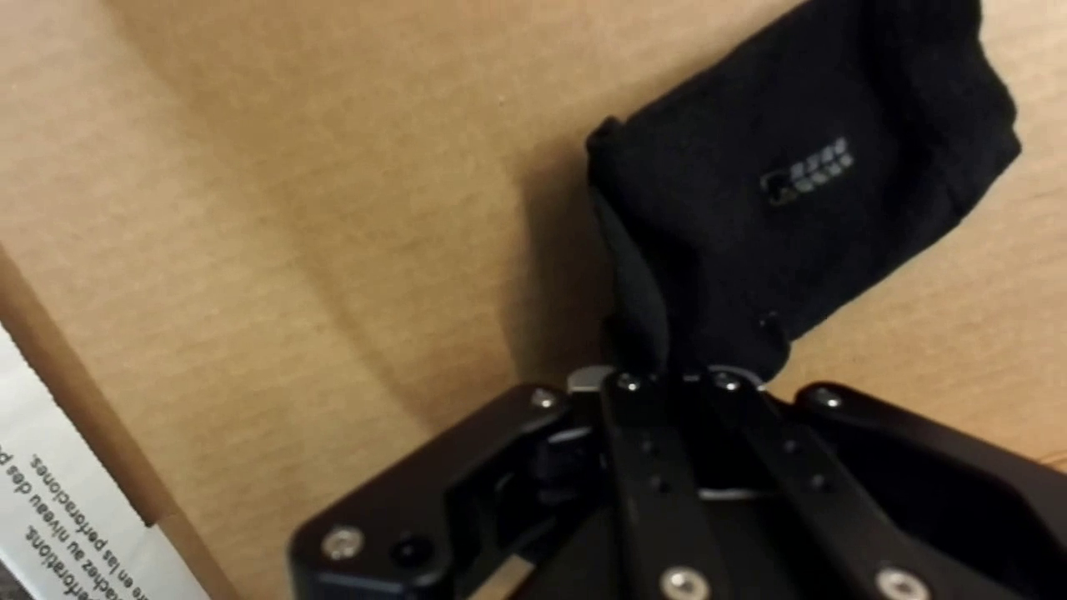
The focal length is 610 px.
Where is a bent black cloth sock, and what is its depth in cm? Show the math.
Position in the image: (805, 165)
Opposite edges: (617, 291), (991, 68)
Size in pixels = √((991 − 617)² + (291 − 68)²) = 435 px
Physical size ≈ 10.4 cm
Distance = focal length × physical size / size in pixels = 610 × 10.4 / 435 = 14.6 cm
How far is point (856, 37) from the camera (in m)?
0.146
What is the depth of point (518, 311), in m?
0.173
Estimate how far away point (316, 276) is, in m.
0.167
